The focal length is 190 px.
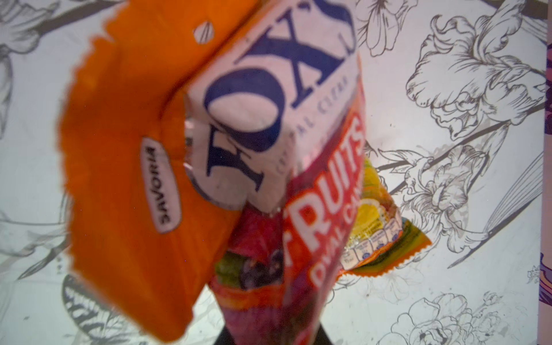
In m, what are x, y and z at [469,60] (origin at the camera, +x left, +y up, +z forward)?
(-0.140, 0.071, 0.137)

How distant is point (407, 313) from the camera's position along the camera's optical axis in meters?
0.169

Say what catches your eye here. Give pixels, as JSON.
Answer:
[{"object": "orange packet", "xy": [134, 178]}]

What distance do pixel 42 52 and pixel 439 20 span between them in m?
0.226

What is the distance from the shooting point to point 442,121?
0.141 metres

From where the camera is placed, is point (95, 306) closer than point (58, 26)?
No

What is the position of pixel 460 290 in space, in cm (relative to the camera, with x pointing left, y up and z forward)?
(-17.2, -10.3, 17.7)

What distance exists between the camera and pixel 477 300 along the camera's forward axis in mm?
184

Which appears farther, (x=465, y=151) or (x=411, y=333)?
(x=411, y=333)

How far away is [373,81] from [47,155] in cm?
18.9

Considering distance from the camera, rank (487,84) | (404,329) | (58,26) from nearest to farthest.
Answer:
(58,26) < (487,84) < (404,329)

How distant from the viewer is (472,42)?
13.4 centimetres

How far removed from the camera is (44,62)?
93mm

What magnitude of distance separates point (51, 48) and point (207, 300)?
0.507 ft

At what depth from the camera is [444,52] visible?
5.19 inches

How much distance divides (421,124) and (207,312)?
193 mm

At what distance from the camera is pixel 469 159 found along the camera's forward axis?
0.152m

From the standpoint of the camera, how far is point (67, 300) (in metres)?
0.115
